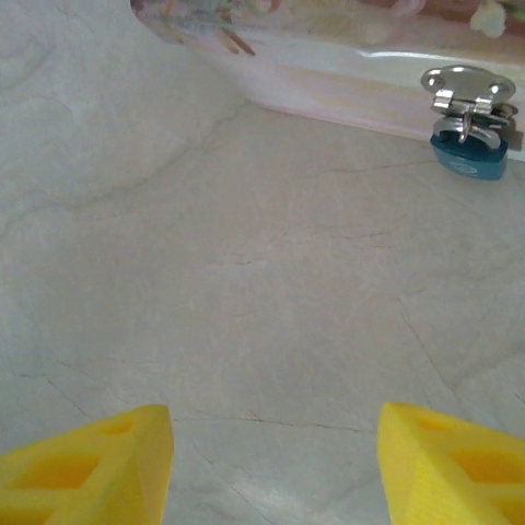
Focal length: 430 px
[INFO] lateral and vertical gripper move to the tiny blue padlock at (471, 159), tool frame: Right by 0.07 metres, up by 0.04 metres.
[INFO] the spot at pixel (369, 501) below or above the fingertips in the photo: Below.
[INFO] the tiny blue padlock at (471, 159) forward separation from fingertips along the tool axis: 0.08 metres.
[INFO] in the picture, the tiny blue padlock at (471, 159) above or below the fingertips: Above.
